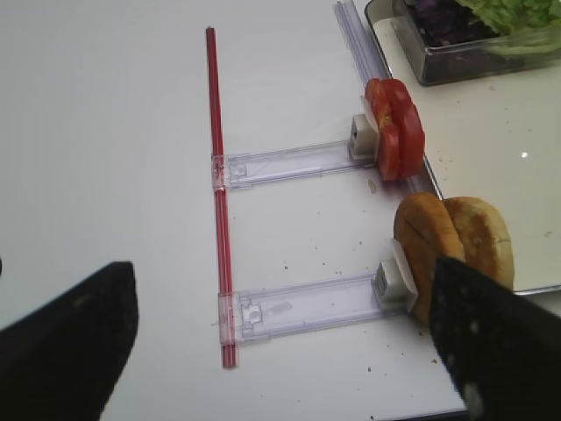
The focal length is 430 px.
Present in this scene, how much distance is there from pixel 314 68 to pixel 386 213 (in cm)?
19.6

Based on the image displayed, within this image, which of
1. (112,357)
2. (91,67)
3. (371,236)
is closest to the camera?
(112,357)

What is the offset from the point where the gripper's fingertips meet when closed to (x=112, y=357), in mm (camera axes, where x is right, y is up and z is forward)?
(-38, -8, -27)

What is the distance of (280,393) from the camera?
0.30 m

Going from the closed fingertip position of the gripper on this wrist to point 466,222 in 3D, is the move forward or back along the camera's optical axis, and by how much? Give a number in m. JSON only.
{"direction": "forward", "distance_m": 0.162}

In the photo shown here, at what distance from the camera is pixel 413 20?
454 mm

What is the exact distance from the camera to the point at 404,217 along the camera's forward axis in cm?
30.3

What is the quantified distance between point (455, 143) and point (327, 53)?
18.1 centimetres

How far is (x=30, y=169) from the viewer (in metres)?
0.43

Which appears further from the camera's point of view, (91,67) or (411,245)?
(91,67)

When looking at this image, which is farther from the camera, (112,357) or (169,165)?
(169,165)

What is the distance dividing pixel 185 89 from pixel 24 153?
6.95 inches

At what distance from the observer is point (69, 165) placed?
1.410ft

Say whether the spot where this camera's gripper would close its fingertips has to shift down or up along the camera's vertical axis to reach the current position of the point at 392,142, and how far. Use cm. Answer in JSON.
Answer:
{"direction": "up", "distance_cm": 6.5}

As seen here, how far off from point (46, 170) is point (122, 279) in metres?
0.38

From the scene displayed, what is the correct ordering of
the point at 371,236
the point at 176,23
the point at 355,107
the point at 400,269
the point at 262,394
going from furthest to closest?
the point at 176,23, the point at 355,107, the point at 371,236, the point at 262,394, the point at 400,269

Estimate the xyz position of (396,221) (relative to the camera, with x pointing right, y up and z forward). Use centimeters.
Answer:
(8.6, -2.3, 32.0)

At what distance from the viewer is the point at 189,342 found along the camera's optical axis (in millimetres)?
325

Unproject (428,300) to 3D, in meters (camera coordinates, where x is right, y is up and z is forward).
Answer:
(0.036, -0.027, 0.105)

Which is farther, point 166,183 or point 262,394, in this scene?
point 166,183

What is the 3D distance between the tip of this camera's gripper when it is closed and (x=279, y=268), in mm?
233

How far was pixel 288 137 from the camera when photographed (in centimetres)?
42.8

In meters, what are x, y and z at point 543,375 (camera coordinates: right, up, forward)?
(0.040, -0.029, 0.066)

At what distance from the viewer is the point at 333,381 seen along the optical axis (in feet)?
0.99

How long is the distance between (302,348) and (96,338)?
25.1 cm

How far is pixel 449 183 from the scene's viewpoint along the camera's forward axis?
1.249ft

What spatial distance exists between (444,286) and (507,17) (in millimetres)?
456
